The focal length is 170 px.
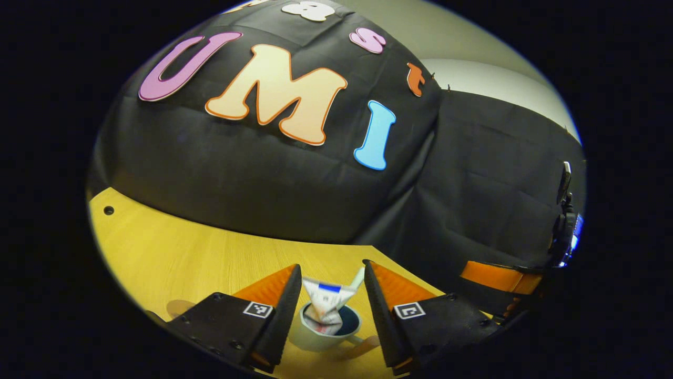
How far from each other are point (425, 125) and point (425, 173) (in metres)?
0.31

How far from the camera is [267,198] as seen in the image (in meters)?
0.44

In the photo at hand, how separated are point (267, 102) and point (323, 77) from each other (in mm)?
213

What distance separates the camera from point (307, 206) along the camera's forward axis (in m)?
0.50

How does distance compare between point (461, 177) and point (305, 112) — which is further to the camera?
point (461, 177)

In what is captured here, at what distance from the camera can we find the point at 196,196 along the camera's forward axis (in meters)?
0.33

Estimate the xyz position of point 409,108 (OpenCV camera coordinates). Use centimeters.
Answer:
(34.8, -45.7, 65.3)

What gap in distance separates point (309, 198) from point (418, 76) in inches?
37.35

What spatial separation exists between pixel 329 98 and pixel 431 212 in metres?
0.76

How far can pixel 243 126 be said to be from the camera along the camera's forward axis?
1.141 ft

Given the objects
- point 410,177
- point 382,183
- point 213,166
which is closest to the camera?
point 213,166

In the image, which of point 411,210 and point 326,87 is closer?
point 326,87

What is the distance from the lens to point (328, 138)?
48.3 cm

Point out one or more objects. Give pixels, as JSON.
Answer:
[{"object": "pale cup", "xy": [315, 337]}, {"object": "wooden desktop", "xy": [199, 258]}, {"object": "crumpled white toothpaste tube", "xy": [327, 303]}, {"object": "pale toothbrush", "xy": [358, 275]}, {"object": "round brownish coaster", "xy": [178, 307]}]

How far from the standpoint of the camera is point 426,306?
0.06 metres

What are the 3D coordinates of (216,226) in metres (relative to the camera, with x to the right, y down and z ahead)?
(-0.345, 0.107, 0.387)

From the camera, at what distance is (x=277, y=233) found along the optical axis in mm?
488

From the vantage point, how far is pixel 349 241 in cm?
66.4
